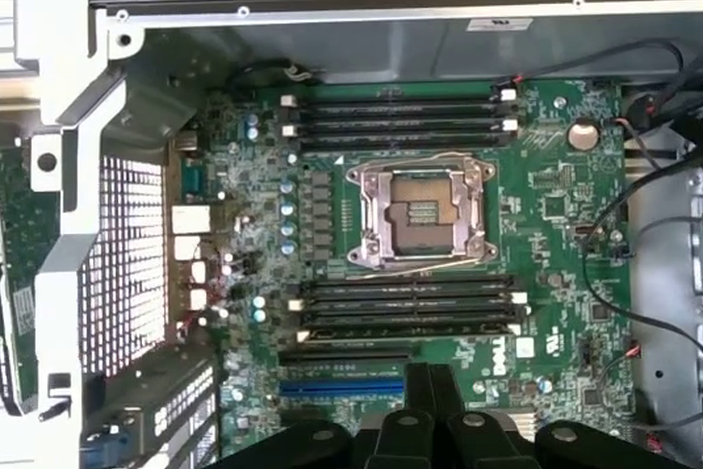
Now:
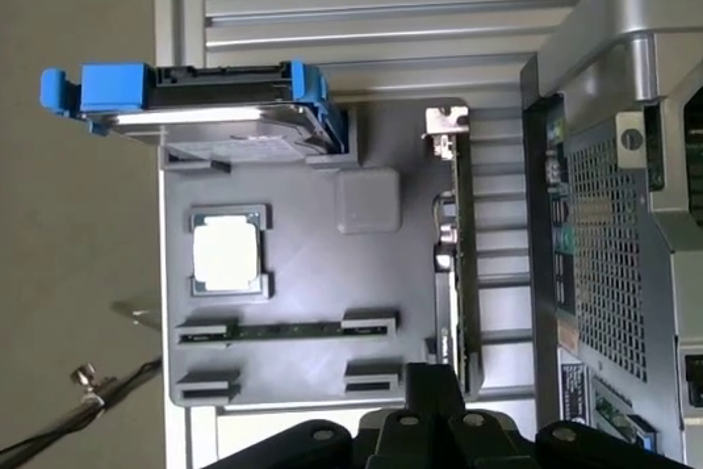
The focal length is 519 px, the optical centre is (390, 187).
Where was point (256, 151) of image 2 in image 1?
out of view
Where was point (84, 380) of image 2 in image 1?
out of view
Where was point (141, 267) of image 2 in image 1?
hidden
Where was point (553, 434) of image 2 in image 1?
on the gripper
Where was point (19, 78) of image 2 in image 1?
out of view
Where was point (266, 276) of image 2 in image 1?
out of view
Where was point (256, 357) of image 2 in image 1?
out of view
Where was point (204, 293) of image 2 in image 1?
out of view
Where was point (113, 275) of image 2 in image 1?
hidden
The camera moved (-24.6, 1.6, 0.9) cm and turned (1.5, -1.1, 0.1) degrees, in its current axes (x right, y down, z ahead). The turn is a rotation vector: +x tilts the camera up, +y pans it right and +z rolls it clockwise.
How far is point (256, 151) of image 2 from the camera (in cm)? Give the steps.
In image 1: out of view, so can't triangulate
Depth ≈ 30.1 cm
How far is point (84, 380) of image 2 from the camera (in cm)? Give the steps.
In image 1: out of view, so can't triangulate
Depth ≈ 53.1 cm
